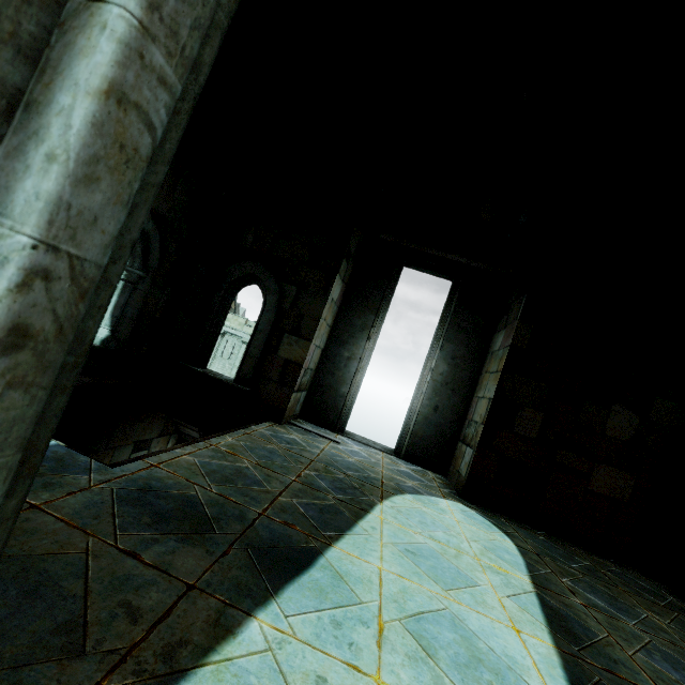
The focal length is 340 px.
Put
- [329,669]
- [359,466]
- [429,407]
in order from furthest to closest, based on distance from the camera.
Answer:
[429,407], [359,466], [329,669]

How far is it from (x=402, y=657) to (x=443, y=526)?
7.52 feet

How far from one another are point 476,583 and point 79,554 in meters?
2.70

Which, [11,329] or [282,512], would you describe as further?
[282,512]

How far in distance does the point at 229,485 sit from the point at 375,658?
167 cm

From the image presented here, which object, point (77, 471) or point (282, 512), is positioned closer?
point (77, 471)

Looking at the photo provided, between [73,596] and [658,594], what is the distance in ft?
19.6

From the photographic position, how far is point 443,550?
3109mm

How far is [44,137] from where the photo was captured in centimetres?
49

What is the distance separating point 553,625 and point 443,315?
5.23 meters

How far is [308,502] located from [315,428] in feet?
11.5

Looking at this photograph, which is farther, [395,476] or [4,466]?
[395,476]

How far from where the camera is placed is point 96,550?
5.37ft

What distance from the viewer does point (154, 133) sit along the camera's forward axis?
61 cm

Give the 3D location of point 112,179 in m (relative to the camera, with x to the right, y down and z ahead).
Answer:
(-0.38, -0.27, 0.56)

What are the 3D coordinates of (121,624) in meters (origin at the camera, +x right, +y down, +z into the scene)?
(-0.85, 1.09, 1.32)

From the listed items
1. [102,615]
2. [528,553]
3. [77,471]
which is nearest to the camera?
[102,615]

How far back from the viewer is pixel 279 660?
4.63 ft

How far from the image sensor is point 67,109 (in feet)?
1.61

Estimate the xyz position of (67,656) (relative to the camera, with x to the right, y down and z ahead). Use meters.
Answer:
(-0.92, 1.05, 1.14)

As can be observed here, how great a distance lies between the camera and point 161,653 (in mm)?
1266

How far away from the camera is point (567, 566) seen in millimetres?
3930

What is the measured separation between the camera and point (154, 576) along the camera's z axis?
1610 millimetres
